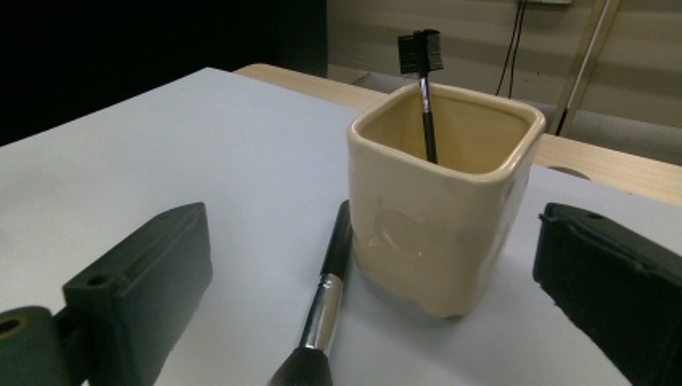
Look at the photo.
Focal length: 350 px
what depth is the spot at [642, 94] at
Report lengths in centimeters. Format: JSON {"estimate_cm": 111.8}
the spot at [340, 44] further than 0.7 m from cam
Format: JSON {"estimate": true}
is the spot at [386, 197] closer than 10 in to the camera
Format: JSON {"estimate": true}
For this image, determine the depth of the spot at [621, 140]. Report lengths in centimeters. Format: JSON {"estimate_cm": 125.6}
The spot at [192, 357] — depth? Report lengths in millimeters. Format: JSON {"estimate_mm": 201}
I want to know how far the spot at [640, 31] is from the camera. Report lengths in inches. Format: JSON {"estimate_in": 41.0}
